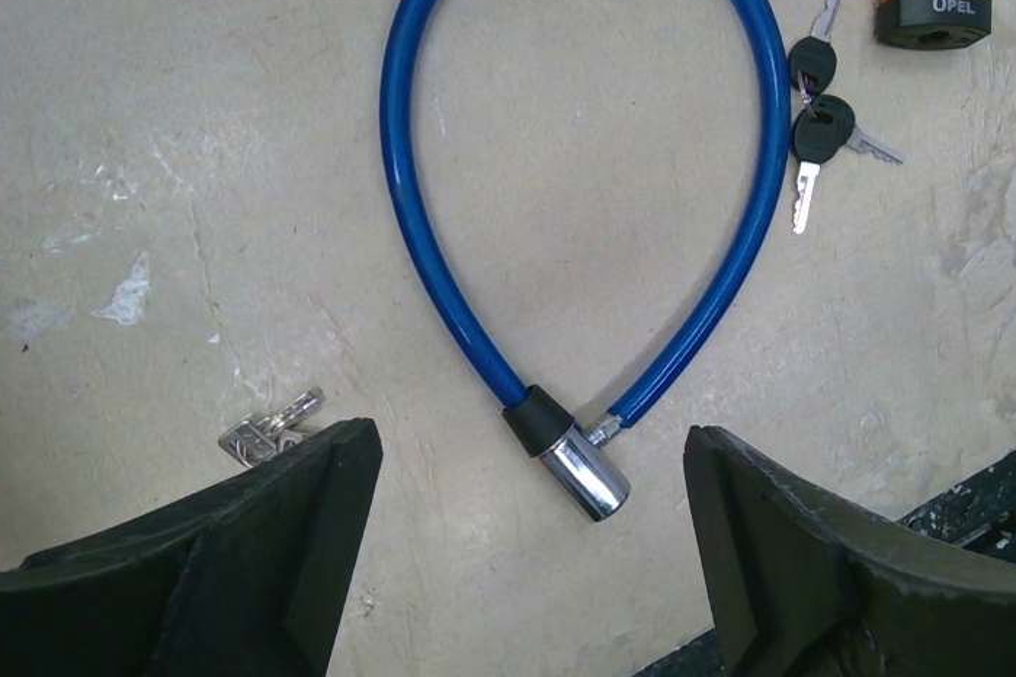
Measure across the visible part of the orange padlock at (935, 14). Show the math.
Physical span ≈ 4.6 cm
Edges: (878, 14), (990, 14)
Apparent span = 990 - 878 = 112 px
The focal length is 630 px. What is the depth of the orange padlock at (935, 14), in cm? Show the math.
Distance = focal length * physical span / apparent span = 630 * 4.6 / 112 = 25.9 cm
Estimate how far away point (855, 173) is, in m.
0.29
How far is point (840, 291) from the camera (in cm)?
29.0
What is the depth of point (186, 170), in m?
0.24
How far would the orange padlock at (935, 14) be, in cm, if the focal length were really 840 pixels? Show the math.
Distance = focal length * physical span / apparent span = 840 * 4.6 / 112 = 34.5 cm
